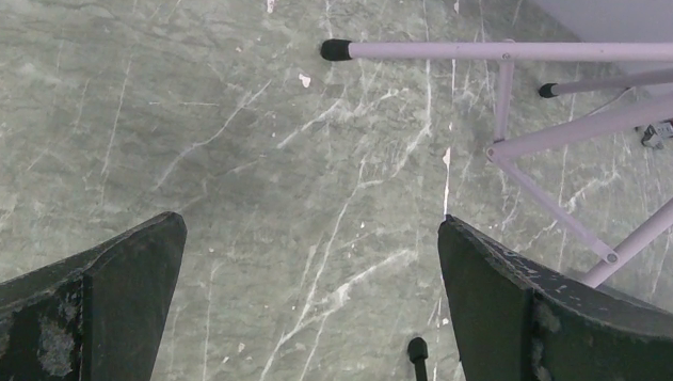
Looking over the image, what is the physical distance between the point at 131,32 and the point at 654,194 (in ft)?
2.625

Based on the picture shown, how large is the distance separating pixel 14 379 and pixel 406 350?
37.8 cm

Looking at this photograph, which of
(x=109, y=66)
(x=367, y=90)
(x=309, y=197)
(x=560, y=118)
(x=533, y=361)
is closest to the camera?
(x=533, y=361)

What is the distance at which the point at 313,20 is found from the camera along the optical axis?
1.365 ft

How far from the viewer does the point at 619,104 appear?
0.740 metres

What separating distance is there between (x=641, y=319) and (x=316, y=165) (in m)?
0.330

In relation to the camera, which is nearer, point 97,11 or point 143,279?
point 143,279

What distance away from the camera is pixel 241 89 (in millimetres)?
364

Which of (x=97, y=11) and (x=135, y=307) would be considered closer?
(x=135, y=307)

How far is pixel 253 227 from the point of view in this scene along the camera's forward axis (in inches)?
13.82

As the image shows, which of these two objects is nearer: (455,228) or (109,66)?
(455,228)

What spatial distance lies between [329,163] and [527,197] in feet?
0.929

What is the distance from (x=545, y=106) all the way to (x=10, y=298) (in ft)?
2.117

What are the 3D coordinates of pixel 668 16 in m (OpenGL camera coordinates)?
(0.478, 0.250, -0.653)

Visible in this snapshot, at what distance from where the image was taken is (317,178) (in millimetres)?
391

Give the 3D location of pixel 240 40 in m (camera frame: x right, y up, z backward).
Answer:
(-0.079, 0.123, -0.371)

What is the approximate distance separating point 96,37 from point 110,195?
11.0cm

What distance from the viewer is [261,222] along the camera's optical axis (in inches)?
13.99

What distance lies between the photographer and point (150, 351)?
12.4cm

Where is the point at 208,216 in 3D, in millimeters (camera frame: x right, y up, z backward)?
(-93, -18, -332)

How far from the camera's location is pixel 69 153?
288 mm

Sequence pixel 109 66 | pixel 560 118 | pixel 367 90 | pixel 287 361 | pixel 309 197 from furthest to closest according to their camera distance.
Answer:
1. pixel 560 118
2. pixel 367 90
3. pixel 309 197
4. pixel 287 361
5. pixel 109 66

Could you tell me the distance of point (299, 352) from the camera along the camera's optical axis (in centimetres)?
35.6
